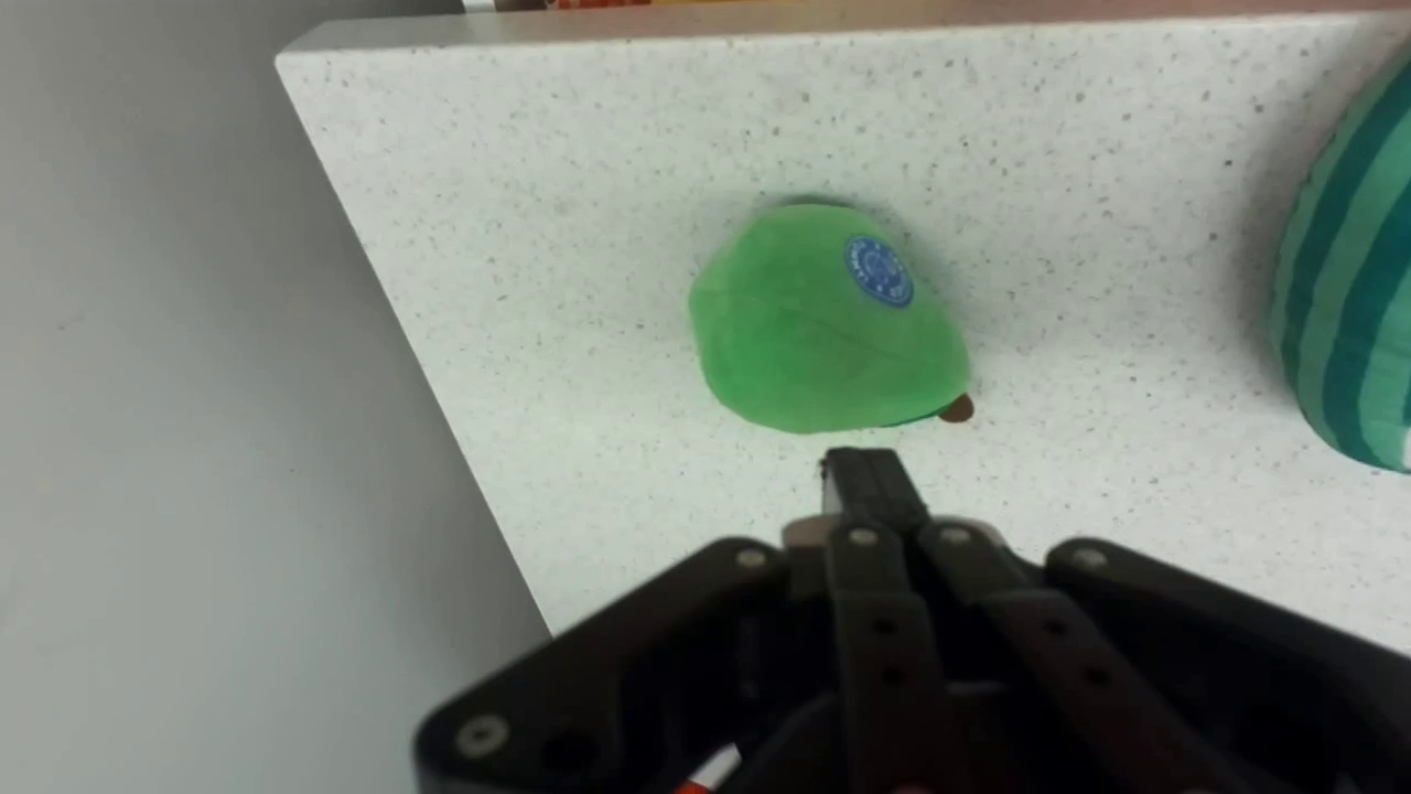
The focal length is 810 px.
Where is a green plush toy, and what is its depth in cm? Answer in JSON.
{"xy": [830, 343], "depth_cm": 20.5}
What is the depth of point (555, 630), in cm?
49.1
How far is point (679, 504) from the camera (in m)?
0.37
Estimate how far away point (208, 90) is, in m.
0.32
